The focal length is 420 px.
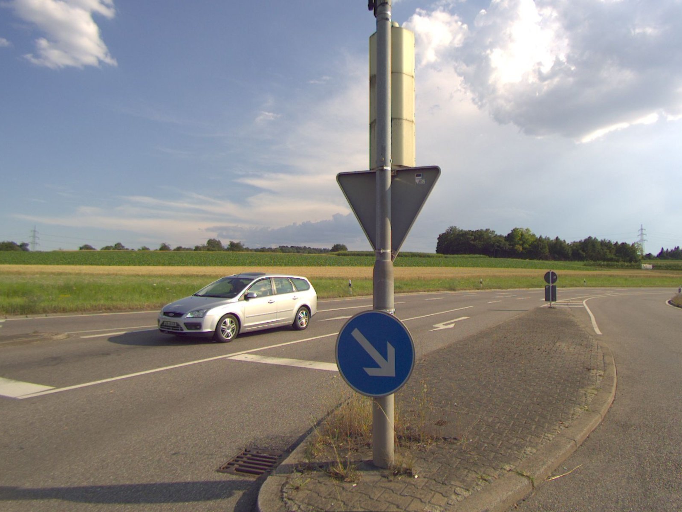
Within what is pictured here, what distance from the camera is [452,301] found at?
2267 centimetres

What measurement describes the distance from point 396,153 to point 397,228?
1.89ft

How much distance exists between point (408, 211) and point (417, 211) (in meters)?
0.07

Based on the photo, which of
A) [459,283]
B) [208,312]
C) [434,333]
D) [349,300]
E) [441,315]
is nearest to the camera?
[208,312]

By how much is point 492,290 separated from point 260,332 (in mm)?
27742

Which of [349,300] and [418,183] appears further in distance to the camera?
[349,300]

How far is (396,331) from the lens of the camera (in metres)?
10.7

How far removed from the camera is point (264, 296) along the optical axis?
10417mm

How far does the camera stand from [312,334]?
1043 centimetres

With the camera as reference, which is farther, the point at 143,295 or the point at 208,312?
the point at 143,295

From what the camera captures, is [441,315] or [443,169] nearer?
[443,169]

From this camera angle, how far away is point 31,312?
14168 mm

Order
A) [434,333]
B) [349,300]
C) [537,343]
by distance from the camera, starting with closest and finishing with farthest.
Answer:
[537,343] < [434,333] < [349,300]

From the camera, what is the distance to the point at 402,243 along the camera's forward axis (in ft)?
10.4

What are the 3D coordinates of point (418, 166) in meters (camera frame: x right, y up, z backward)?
(0.62, 0.69, -3.32)

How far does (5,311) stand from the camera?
13883 mm

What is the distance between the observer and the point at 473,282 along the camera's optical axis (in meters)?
41.4

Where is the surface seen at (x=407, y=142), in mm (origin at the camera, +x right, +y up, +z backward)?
(536, 876, -3346)

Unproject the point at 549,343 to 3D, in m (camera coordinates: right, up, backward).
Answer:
(4.26, -1.71, -8.36)

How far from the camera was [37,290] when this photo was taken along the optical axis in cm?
1679

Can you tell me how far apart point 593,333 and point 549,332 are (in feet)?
3.45

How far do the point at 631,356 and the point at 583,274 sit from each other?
5813cm

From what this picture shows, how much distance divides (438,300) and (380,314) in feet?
68.0
